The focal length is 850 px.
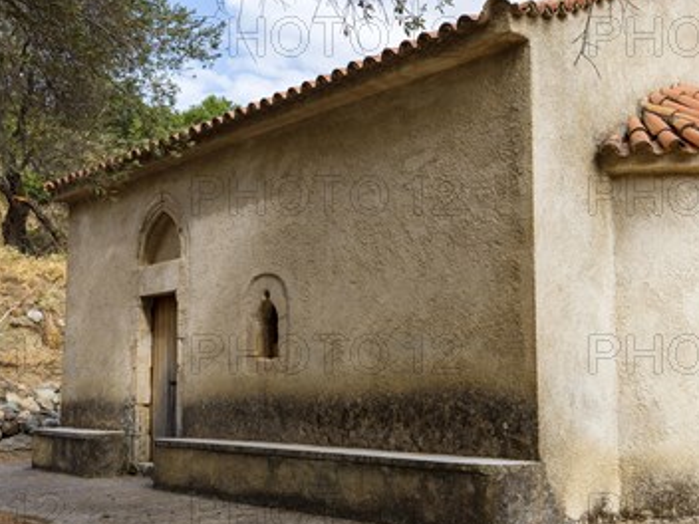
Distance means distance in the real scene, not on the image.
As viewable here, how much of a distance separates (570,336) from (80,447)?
6.49 metres

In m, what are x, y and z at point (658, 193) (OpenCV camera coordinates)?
(2.42, -0.54, 6.57)

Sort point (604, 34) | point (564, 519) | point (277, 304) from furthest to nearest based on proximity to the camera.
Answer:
1. point (277, 304)
2. point (604, 34)
3. point (564, 519)

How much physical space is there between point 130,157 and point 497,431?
501 cm

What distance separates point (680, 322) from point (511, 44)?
2.49 metres

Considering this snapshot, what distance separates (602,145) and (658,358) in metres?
1.72

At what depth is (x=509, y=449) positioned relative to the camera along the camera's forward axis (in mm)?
6045

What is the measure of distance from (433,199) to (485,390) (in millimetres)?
1628

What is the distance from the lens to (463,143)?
22.0 feet

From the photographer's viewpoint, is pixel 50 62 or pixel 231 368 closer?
pixel 50 62

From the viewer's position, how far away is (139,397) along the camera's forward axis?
10453 mm

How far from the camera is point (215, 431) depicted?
904 centimetres

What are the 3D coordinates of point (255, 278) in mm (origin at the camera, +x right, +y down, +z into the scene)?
(-970, 179, 8792)

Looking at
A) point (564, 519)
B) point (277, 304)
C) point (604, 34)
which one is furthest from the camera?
point (277, 304)

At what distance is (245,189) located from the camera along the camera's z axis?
9028 mm

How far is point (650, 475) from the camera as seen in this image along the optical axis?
632cm

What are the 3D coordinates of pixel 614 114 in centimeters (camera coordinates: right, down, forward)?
(219, -122, 695)

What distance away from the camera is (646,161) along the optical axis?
6477 mm

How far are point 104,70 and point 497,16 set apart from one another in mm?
2942

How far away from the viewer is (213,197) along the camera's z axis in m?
9.48

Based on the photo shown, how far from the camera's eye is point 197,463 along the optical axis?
8272 millimetres

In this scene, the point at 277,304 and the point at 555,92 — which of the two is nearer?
the point at 555,92

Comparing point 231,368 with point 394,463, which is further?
point 231,368
